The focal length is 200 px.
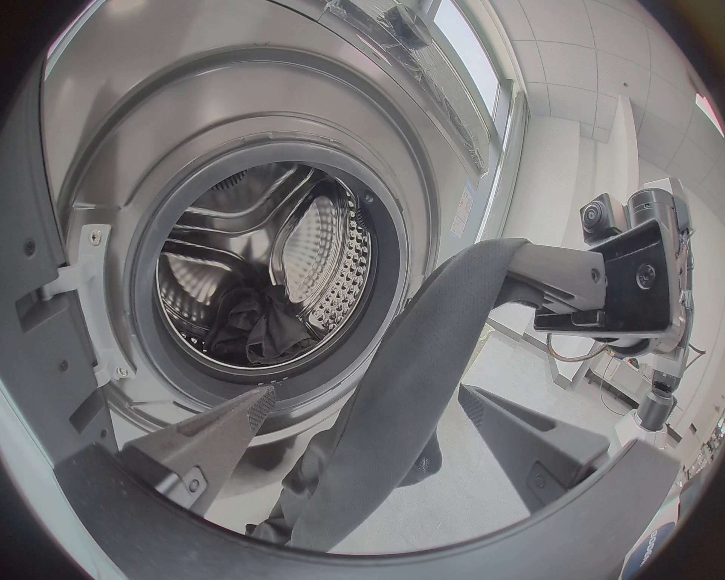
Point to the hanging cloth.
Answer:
(408, 377)

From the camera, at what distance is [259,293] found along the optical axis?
0.375 metres

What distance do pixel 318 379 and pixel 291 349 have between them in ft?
0.265

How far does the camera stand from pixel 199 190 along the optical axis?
9.8 centimetres

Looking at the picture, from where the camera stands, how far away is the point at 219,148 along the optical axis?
0.095 m

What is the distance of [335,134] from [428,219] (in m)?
0.178

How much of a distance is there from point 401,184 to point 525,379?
1.672m

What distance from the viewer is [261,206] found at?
369 millimetres

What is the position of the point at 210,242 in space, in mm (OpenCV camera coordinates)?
(-305, -97, 329)

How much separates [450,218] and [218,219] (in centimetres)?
43.8

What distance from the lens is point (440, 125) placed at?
0.197 m

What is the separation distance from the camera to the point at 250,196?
0.353m

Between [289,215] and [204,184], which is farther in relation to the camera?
[289,215]

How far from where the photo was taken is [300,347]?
34.5cm

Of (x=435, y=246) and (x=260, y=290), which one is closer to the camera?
(x=435, y=246)

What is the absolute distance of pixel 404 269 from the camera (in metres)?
0.283

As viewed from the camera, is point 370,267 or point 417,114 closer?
point 417,114

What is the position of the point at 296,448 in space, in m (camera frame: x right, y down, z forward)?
(-0.121, 0.294, 0.291)
